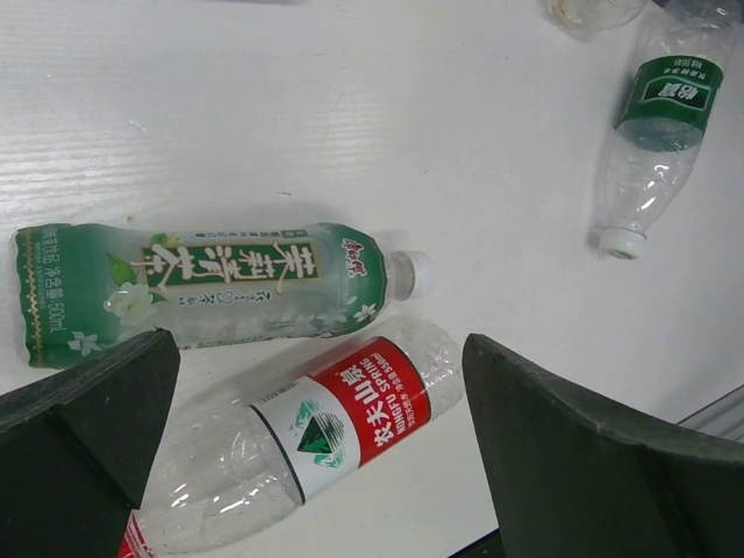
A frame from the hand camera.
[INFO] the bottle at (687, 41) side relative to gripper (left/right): Right
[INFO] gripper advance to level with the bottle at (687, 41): 33.6 cm
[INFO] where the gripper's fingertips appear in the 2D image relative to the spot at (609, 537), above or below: Above
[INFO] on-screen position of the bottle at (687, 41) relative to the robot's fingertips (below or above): Above
